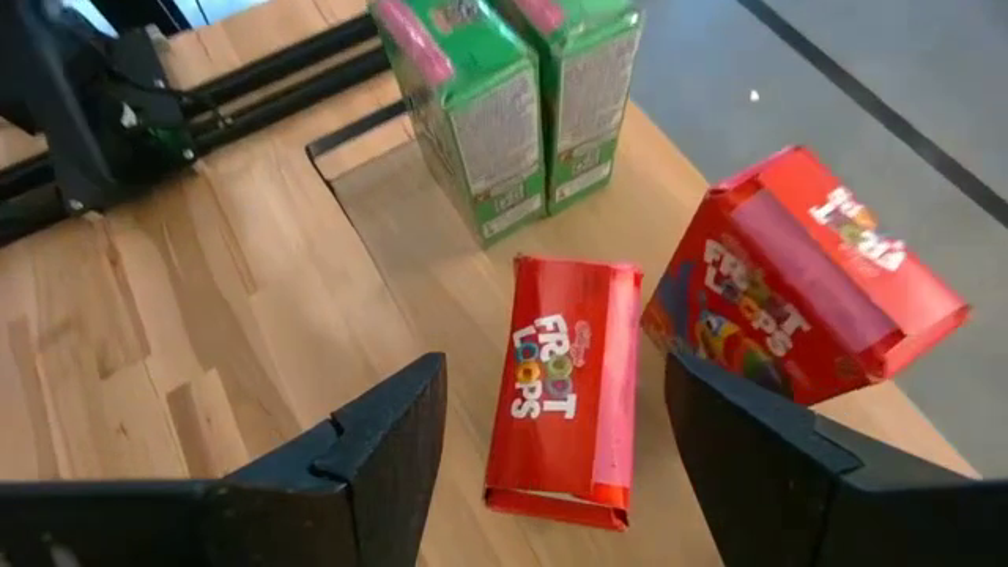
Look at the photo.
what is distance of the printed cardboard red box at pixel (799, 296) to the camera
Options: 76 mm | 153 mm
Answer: 153 mm
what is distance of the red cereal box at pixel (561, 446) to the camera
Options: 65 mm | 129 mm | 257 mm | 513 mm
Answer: 129 mm
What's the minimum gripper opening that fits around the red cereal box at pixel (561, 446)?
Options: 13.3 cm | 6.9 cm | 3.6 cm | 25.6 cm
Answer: 3.6 cm
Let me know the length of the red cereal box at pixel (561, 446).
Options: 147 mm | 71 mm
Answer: 71 mm
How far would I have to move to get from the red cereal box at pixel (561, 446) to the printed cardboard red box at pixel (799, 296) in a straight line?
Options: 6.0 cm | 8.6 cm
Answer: 8.6 cm
